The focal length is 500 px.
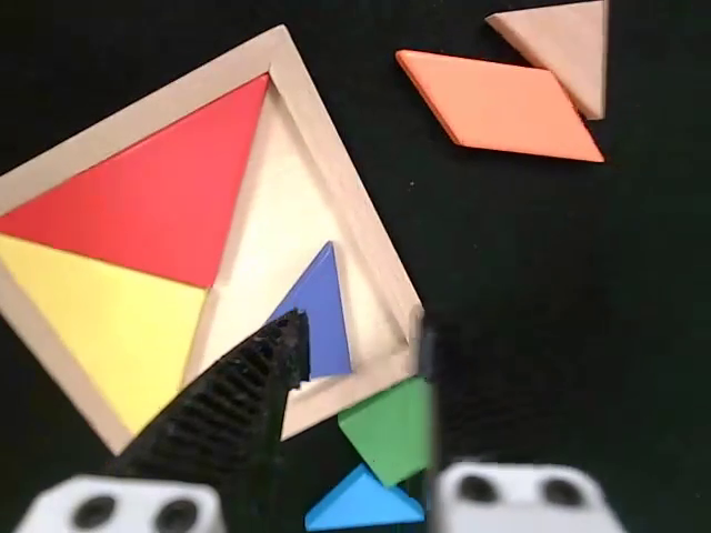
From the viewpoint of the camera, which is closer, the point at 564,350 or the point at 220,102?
the point at 220,102

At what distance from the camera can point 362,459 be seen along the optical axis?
20.2 cm

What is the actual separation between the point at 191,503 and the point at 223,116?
0.118 m

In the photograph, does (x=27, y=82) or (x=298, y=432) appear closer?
(x=27, y=82)

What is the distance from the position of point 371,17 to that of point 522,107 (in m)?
0.058

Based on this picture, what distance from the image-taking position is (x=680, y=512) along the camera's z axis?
9.21 inches

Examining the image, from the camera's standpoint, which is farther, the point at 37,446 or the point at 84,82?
the point at 37,446

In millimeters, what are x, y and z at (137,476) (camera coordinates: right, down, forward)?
(-33, 34, 78)

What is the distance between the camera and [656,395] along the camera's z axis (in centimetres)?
21.4

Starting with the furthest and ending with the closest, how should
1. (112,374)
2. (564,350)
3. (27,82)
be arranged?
(564,350), (112,374), (27,82)

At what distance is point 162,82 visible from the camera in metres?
0.157

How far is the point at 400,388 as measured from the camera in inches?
7.36

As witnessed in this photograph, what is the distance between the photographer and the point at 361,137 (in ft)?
0.556

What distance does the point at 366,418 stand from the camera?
7.39 inches

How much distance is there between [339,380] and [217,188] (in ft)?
0.267

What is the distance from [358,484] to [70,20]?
0.187 m

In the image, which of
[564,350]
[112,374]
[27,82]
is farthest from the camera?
[564,350]

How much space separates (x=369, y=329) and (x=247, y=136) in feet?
0.265

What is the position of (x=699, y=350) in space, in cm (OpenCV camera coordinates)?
(14.6, 3.8, 21.0)

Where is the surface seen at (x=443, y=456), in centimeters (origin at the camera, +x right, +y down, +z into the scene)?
(1.5, 3.2, 8.2)

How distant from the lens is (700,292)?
203 millimetres

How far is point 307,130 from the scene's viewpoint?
0.540 ft

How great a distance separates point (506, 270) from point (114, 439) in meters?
0.155
